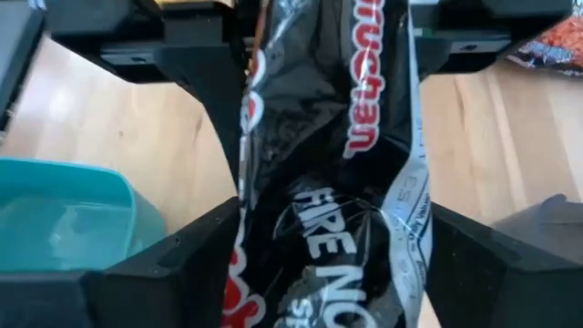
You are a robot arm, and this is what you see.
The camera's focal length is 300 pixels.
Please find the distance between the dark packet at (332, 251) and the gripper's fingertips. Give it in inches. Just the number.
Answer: 1.4
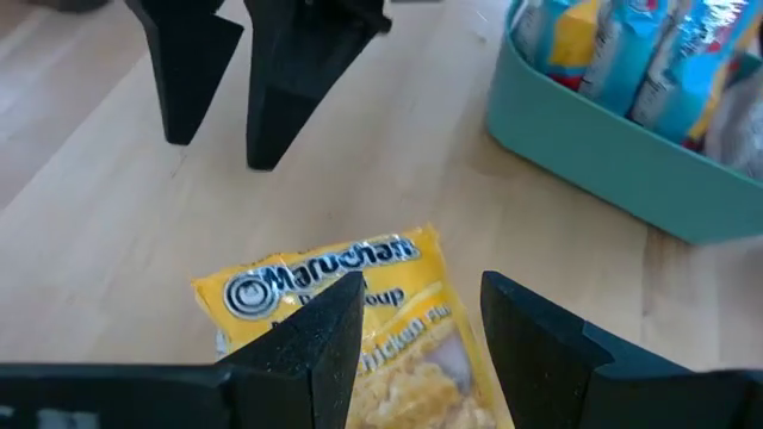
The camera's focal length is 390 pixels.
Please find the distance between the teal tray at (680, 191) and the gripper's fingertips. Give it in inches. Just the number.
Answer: 7.2
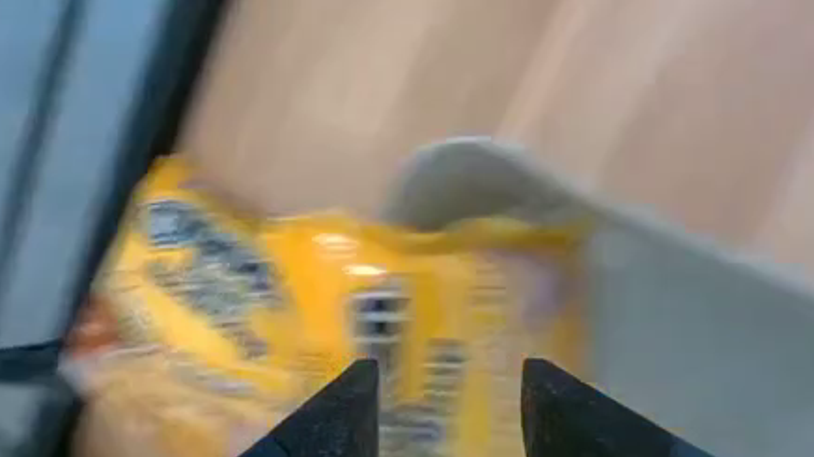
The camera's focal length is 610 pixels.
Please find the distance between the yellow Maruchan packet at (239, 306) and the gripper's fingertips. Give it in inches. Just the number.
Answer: 6.1
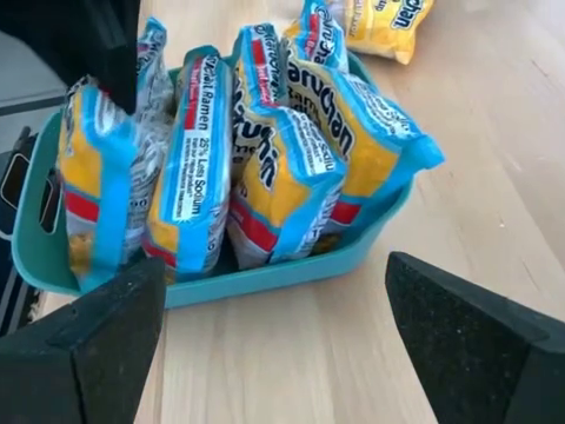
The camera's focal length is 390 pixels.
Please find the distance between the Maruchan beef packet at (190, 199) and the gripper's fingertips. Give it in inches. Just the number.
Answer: 2.8
